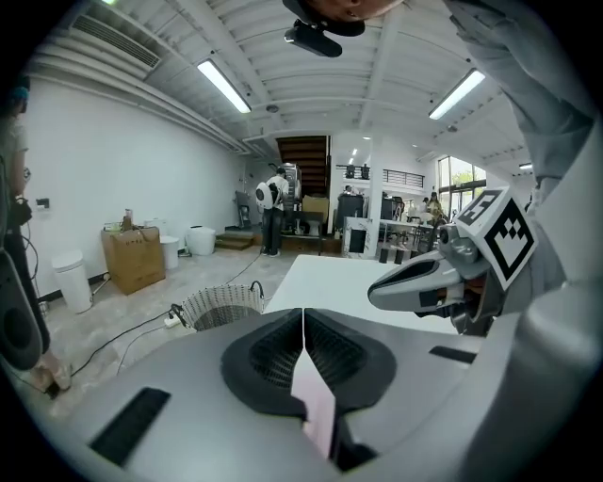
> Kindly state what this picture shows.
The picture shows a gripper's view of a bright, workshop-like room containing a white table, a basket, a second gripper and several people.
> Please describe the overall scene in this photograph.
The photograph shows a wide, fisheye view of a large indoor workspace with white walls and a white ceiling fitted with strip lights. Black gripper jaws appear in the foreground beside a white table and a basket, with another gripper bearing a black-and-white marker to the right. Further back are a cardboard box, white toilet-like fixtures, a staircase and people standing.
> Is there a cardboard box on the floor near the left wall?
Yes, a brown cardboard box stands on the floor near the left wall.
> Where along the depth axis is the point at x=191, y=177, counting from the camera, in m? A rough figure will do.
Close to 2.3m.
> Where along the depth axis is the woven basket at x=221, y=306, counting from the camera, in m? A rough figure will do.
I'd say 0.7m.
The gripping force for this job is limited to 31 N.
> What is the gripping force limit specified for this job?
31 N.
> Can you estimate how far the point at x=227, y=211 is from the woven basket at x=221, y=306, in m? A rough figure will do.
About 3.5m, straight-line.
